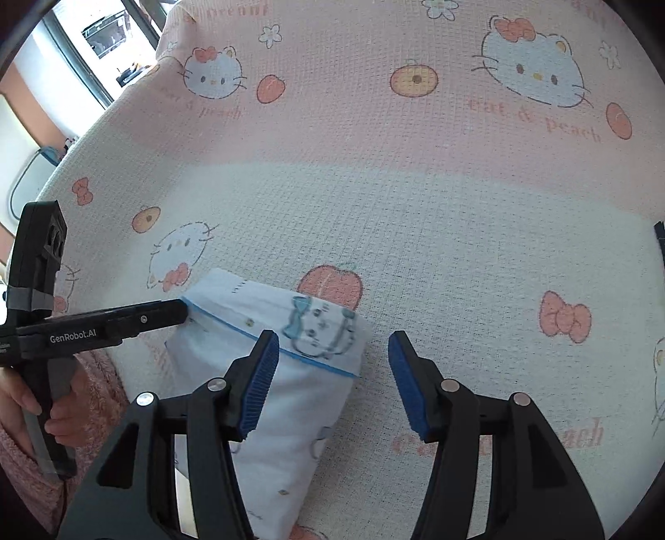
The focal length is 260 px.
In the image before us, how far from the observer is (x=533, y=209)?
7.17 inches

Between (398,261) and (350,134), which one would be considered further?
(350,134)

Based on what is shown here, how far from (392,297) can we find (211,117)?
536mm

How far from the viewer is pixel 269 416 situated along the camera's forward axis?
0.134 m

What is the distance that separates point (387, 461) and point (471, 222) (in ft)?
0.663

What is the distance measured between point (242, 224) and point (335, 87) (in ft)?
0.846

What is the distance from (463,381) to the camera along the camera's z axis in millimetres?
146

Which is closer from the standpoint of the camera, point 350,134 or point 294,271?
point 294,271

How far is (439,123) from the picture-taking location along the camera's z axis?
0.259 m

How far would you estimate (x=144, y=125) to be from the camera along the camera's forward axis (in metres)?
0.372

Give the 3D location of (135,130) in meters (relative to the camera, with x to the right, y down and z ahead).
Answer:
(-0.422, -0.305, 0.360)

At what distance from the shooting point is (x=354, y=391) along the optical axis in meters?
0.168

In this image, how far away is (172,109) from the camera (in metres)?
0.409

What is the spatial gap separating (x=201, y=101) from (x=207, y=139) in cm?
11.0

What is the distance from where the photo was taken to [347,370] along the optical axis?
0.467ft

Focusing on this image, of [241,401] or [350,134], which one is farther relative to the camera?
[350,134]

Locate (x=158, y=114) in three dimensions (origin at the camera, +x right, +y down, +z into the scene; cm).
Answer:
(-38.8, -35.3, 38.9)
